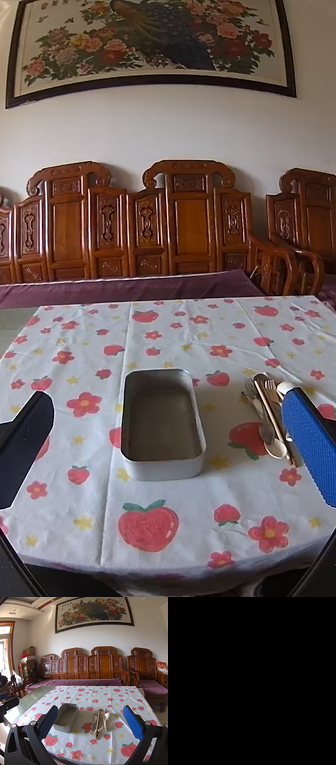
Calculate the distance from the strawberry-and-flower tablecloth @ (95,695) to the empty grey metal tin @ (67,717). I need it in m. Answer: 0.35
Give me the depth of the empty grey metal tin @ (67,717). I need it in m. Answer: 0.47
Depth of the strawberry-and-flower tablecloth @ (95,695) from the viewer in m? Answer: 0.72
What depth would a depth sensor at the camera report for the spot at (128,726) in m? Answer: 0.33
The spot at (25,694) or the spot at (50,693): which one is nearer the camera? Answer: spot at (50,693)
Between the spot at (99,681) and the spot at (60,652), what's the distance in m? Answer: 1.16
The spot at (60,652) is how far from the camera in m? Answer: 1.76
